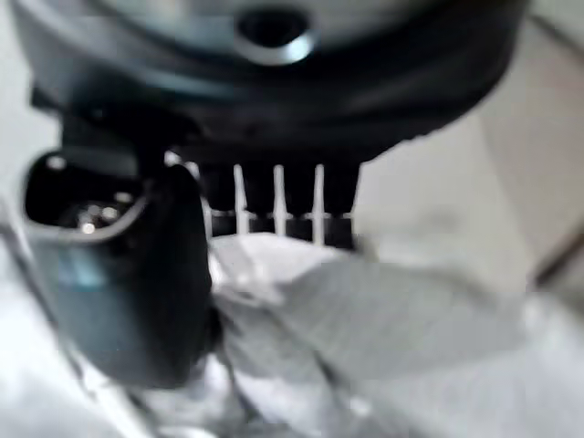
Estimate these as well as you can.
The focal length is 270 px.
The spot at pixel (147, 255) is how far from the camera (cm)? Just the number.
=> 6.1
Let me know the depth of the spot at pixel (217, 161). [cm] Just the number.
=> 8.4
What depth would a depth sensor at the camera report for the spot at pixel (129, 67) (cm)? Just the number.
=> 4.6
